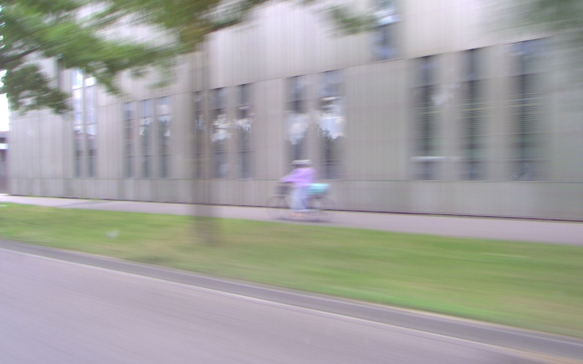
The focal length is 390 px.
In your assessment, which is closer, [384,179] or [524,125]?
[524,125]

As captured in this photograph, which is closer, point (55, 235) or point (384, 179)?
point (55, 235)

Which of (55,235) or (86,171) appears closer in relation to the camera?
(55,235)

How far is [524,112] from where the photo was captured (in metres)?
10.5

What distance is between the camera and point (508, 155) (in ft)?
35.2

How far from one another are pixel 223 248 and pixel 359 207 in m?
6.81

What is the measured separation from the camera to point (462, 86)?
37.2ft

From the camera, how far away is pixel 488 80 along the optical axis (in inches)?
425

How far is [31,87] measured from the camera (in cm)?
1637

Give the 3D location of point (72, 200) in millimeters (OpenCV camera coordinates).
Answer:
(-11511, 912, 21442)

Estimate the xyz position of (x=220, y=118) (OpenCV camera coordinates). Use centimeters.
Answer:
(-302, -261, 1698)

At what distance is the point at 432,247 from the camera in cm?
767

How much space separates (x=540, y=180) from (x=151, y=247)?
959 centimetres

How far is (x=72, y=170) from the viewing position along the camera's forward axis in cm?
2316

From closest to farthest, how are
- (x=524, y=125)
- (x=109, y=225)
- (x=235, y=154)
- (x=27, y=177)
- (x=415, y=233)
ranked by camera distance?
(x=415, y=233) < (x=524, y=125) < (x=109, y=225) < (x=235, y=154) < (x=27, y=177)

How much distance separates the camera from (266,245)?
7.76 m

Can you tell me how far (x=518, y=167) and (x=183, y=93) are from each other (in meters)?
13.7

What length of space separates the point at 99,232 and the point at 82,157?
570 inches

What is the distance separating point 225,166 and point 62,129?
12936mm

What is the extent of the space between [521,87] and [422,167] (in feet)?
11.2

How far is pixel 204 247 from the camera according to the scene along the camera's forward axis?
292 inches

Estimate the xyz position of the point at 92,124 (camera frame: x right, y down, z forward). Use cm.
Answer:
(-1083, -305, 2205)

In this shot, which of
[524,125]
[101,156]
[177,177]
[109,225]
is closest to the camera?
[524,125]
